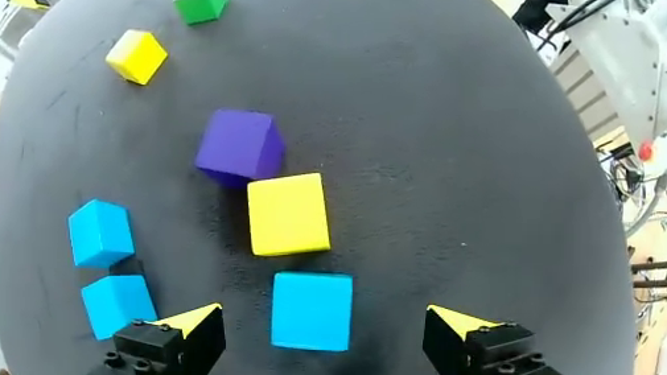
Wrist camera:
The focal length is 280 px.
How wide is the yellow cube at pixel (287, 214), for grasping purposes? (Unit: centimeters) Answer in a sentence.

My estimate is 3.1 centimeters.

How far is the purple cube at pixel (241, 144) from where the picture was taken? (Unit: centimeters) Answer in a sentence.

Its depth is about 11.5 centimeters.

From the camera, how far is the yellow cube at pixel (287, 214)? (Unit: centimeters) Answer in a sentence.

The depth is 10.9 centimeters.

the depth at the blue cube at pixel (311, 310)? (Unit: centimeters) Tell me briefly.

Approximately 10.3 centimeters.

